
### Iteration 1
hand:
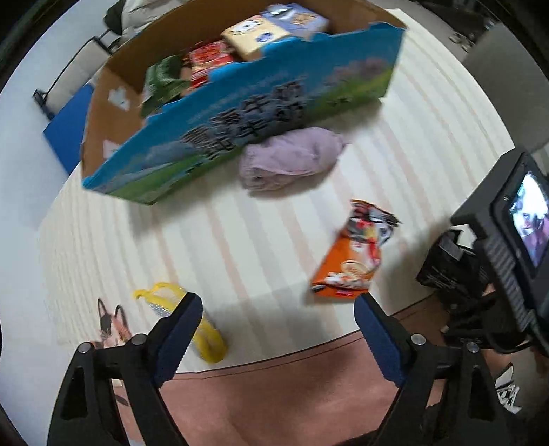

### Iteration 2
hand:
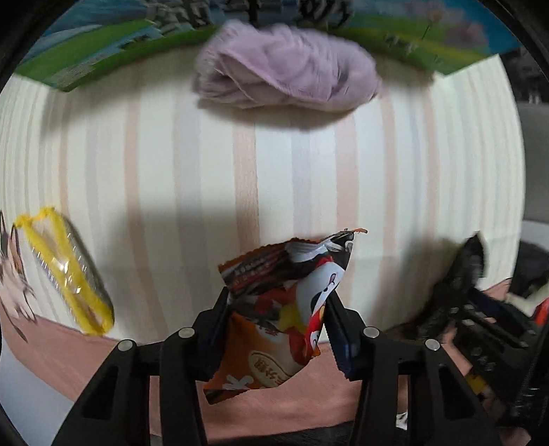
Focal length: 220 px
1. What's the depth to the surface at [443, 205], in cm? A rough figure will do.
13 cm
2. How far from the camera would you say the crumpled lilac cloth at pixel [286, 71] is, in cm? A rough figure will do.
10 cm
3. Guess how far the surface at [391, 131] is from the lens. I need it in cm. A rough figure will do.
11 cm
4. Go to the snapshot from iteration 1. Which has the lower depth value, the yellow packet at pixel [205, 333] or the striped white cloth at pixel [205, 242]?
the yellow packet
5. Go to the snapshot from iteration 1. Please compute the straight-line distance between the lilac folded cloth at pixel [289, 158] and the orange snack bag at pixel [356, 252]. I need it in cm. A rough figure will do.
10 cm
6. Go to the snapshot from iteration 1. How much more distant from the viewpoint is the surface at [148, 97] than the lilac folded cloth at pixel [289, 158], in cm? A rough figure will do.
3 cm
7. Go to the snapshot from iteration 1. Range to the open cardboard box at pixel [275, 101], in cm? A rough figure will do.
17 cm
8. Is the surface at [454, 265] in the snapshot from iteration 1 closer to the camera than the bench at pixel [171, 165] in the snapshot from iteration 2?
no
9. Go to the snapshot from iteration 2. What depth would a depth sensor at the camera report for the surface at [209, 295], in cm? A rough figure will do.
12 cm
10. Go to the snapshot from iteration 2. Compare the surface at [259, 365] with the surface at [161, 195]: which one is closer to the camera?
the surface at [259, 365]
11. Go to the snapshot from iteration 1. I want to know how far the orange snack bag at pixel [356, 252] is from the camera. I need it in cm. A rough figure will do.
16 cm
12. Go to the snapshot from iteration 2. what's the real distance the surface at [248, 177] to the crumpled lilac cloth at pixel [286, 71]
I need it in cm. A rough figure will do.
7 cm
